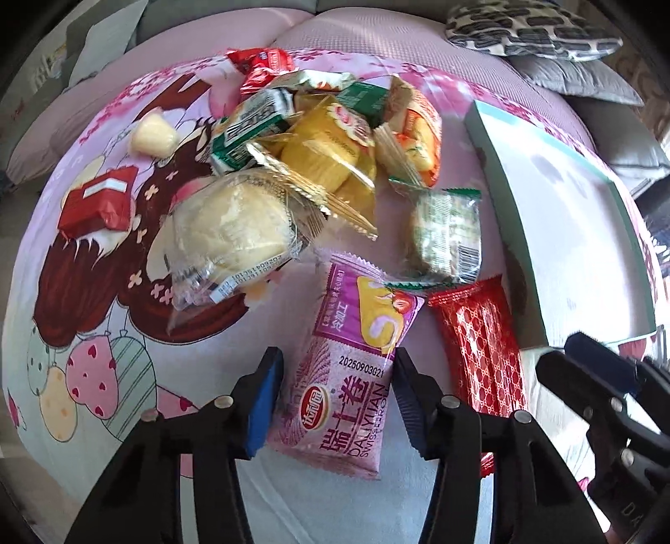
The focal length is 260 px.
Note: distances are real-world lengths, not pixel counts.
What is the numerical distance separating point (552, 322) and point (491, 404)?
90mm

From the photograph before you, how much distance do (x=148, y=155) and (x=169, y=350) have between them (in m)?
0.176

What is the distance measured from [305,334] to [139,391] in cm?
11.5

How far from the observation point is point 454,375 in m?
0.126

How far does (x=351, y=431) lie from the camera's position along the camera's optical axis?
0.091m

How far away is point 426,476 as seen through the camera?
111 mm

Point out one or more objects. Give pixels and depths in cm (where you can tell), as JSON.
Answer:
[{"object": "orange packet", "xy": [418, 134], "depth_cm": 13.0}, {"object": "pink Swiss-roll packet", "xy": [351, 376], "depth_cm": 9.7}, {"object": "jelly cup", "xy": [153, 134], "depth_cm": 14.4}, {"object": "red box", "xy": [100, 201]}, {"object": "clear-wrapped bun", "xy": [230, 226]}, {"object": "yellow cake packet", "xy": [327, 154], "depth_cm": 11.3}]

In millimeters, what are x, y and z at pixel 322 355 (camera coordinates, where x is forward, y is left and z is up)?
(99, 5, -26)

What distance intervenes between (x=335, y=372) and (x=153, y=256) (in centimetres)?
14.5

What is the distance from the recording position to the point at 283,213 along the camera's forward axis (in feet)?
0.382

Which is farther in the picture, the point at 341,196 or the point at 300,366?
the point at 341,196

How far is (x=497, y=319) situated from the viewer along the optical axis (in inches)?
5.17

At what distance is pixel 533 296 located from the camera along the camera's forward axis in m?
0.119

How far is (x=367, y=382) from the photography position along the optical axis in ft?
0.322

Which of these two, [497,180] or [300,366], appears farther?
[497,180]

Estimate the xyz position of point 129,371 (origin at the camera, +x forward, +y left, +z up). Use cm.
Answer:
(11.8, 12.9, -5.3)

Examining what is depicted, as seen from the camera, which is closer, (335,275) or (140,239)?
(335,275)

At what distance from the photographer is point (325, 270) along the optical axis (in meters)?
0.120
